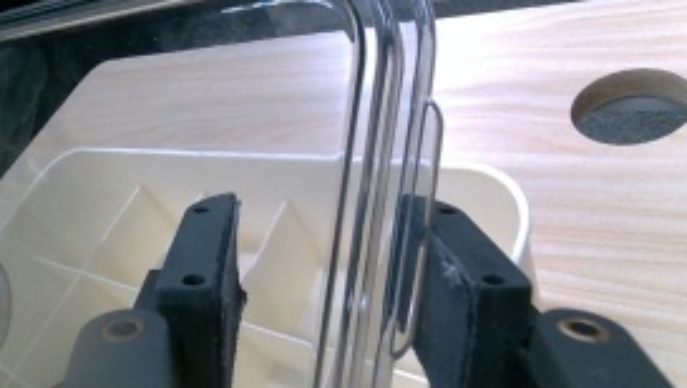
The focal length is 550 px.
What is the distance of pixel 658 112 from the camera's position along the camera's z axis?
281mm

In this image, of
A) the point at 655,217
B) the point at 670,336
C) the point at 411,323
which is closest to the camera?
the point at 411,323

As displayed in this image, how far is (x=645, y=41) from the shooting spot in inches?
11.70

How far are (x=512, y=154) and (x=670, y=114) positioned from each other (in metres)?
0.071

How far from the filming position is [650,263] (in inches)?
8.94

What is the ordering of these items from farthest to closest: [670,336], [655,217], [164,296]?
[655,217], [670,336], [164,296]

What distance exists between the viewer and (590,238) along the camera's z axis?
0.243 meters

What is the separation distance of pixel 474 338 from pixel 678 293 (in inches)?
6.93

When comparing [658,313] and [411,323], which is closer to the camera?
[411,323]

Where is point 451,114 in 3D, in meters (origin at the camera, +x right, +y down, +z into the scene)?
(0.059, -0.045, 0.320)

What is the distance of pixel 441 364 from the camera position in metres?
0.083

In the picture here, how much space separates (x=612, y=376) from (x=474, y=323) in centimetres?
1.7

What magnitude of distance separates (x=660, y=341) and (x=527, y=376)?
16.4cm

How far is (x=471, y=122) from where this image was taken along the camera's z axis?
1.018 feet

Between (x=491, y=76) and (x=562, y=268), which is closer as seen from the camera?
(x=562, y=268)

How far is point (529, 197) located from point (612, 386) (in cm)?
21.3

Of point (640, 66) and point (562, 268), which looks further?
point (640, 66)

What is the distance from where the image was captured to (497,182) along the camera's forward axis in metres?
0.180

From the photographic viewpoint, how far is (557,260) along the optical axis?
24.2 cm

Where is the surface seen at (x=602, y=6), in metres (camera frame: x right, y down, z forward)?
(0.141, -0.104, 0.325)

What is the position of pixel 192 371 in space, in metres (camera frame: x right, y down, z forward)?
(-0.021, 0.024, 0.072)

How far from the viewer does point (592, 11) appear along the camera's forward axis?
1.070 ft

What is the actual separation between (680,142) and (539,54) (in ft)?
0.308
